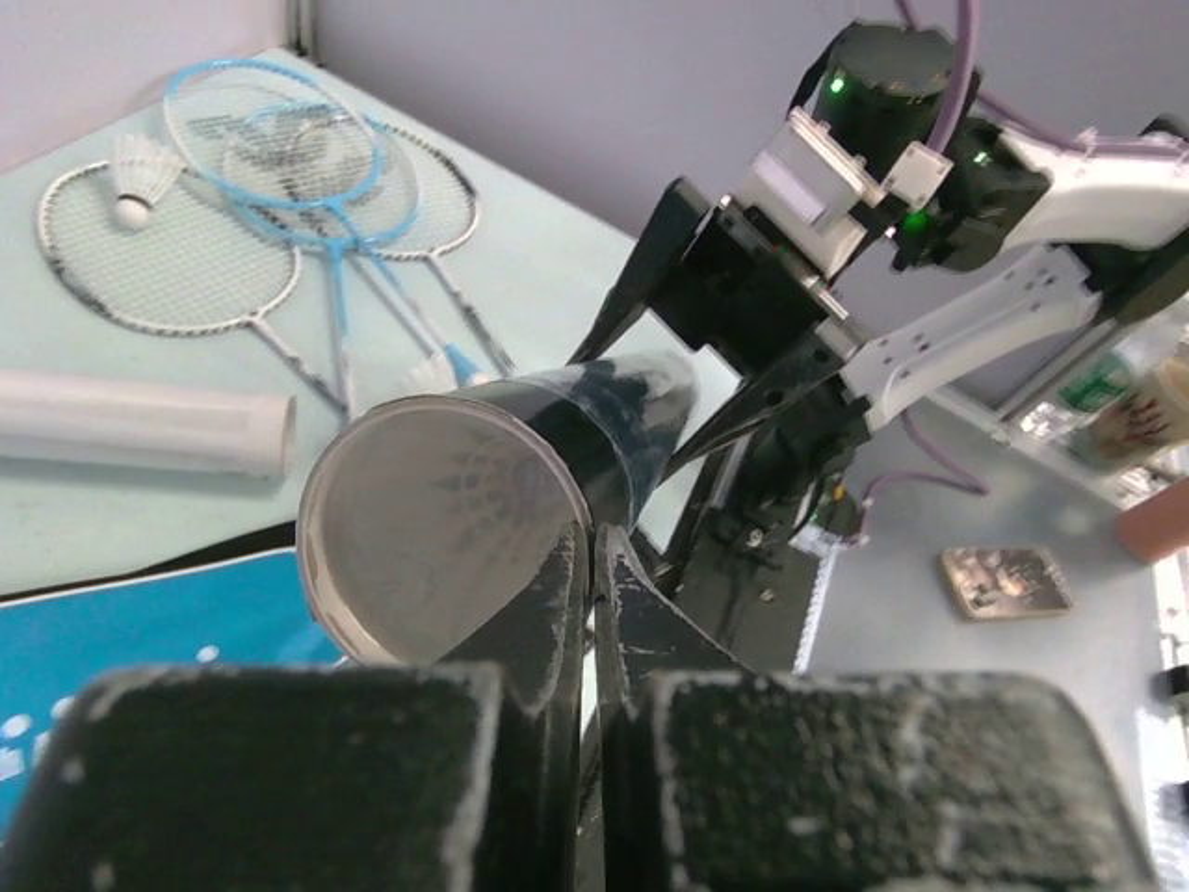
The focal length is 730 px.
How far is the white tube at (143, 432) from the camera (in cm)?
52.8
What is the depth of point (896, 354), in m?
0.600
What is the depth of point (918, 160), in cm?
27.7
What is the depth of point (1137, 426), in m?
0.845
